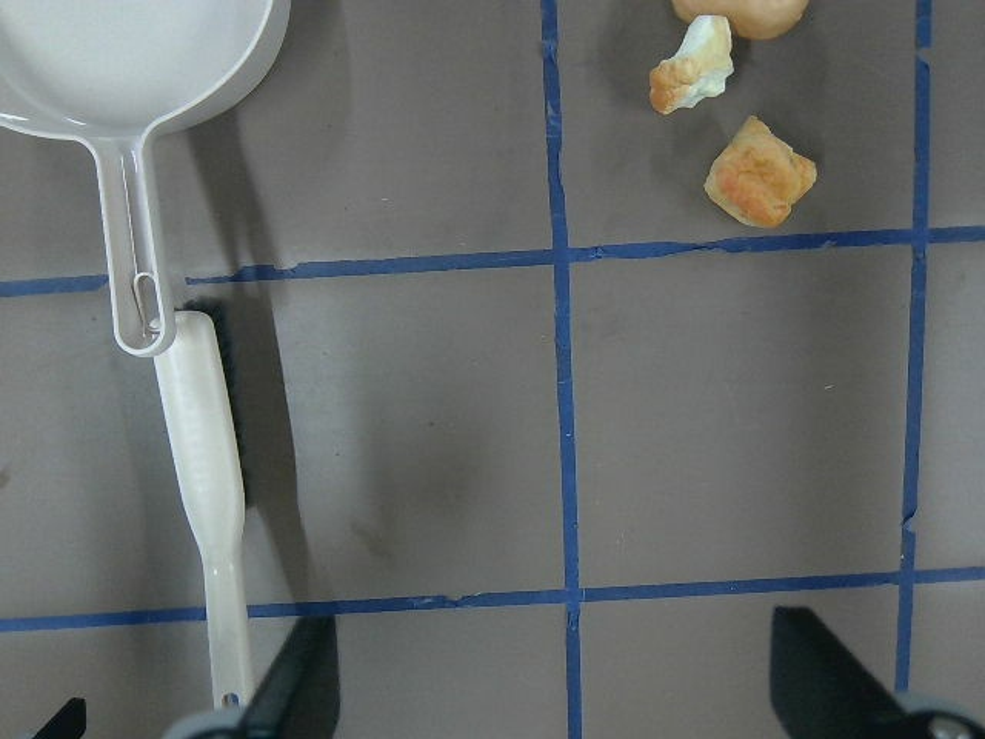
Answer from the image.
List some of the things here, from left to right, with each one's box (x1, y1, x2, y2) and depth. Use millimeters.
white plastic pan: [0, 0, 289, 356], 458 mm
white brush: [154, 311, 254, 708], 436 mm
golden pastry piece: [649, 15, 734, 114], 406 mm
golden pastry piece: [705, 115, 817, 228], 429 mm

